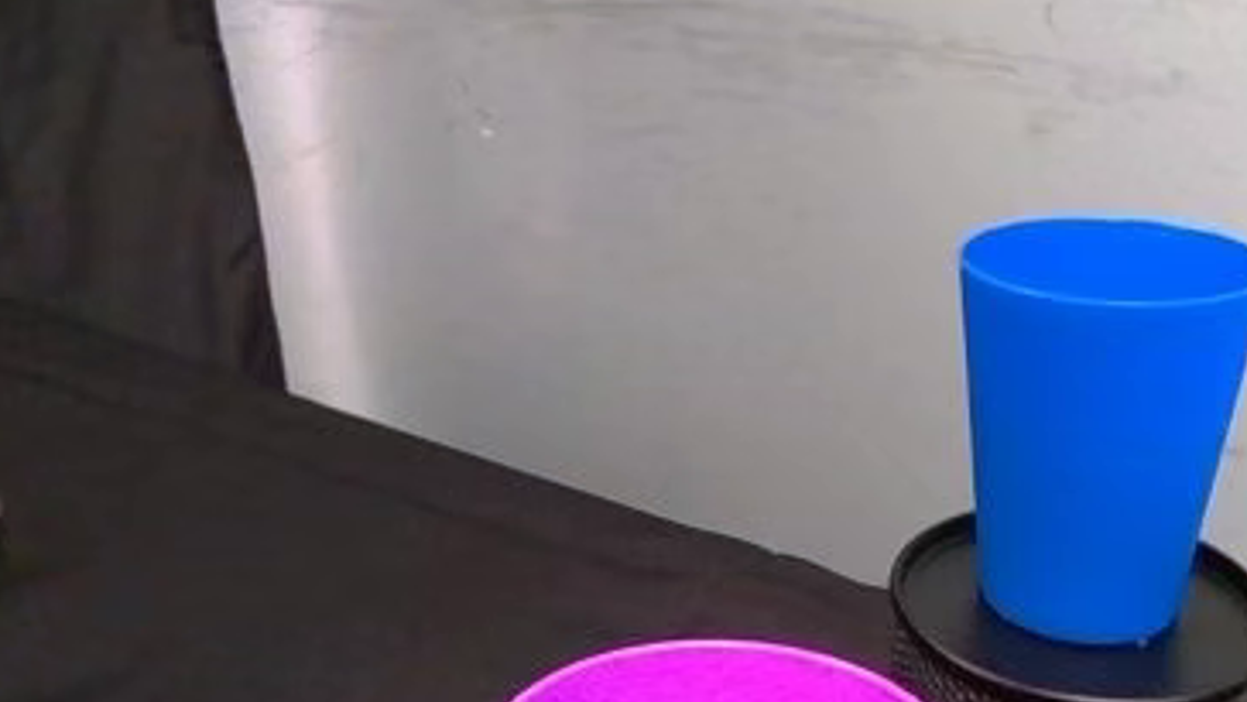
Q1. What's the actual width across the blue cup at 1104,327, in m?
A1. Something like 0.050m.

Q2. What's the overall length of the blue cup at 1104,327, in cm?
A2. I'd say 9.5cm.

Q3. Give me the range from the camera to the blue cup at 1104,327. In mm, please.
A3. The depth is 259mm.

